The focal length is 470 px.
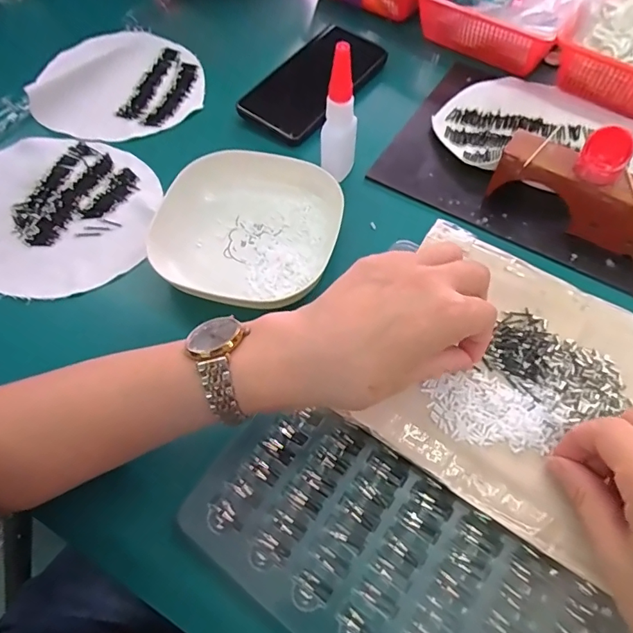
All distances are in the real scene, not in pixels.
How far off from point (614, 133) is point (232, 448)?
13.50 inches

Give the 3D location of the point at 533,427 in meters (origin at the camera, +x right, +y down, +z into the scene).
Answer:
(0.133, 0.068, 0.285)

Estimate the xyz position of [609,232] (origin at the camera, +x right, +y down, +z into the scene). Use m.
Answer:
(0.224, -0.064, 0.356)

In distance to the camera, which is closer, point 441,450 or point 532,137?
point 441,450

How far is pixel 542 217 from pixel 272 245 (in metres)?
0.23

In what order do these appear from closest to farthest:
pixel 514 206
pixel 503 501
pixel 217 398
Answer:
pixel 217 398 < pixel 503 501 < pixel 514 206

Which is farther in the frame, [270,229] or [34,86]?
[34,86]

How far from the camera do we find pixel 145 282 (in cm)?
39.6

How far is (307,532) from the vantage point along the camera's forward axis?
0.888ft

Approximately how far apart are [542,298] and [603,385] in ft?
0.23

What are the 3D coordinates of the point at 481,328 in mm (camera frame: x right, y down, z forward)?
(94, 7, 266)

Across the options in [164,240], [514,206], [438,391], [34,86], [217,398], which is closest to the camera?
[217,398]

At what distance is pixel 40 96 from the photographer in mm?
436

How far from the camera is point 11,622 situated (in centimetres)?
41.4

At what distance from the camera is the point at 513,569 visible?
26.6 centimetres

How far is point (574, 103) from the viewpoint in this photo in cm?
45.5

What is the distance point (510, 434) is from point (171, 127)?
0.40 m

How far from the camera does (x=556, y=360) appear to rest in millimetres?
305

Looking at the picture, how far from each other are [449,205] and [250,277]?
18.3cm

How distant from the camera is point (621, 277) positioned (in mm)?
364

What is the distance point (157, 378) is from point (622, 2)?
1.694 ft

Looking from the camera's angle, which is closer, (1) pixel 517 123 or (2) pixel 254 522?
(2) pixel 254 522

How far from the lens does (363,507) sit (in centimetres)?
28.3
